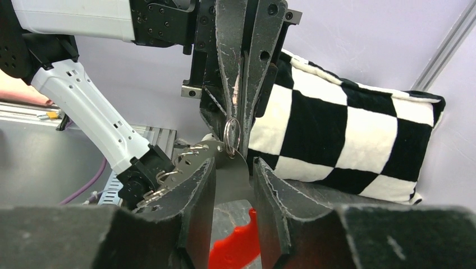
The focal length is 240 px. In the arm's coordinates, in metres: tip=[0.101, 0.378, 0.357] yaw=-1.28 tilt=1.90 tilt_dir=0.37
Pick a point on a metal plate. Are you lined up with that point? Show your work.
Metal plate: at (233, 179)
Going straight down, the gripper lands: below the picture
Error right in the picture ≈ 0.004 m
Error up in the picture ≈ 0.005 m
Picture right, in the arm's axes = (cos(yaw), sin(yaw)) = (cos(-1.28), sin(-1.28)) = (0.287, -0.958)
Picture up, in the arm's axes = (-sin(yaw), cos(yaw)) = (0.958, 0.287)
Move = error right · picture right + error up · picture up = 0.004 · (0.287, -0.958) + 0.005 · (0.958, 0.287) = (0.006, -0.002) m
New position = tip + move = (0.101, 0.378) + (0.006, -0.002) = (0.107, 0.376) m
Distance to move = √(0.006² + (-0.002)²) = 0.006 m
Lined up (within 0.02 m)? 0.006 < 0.02, so yes
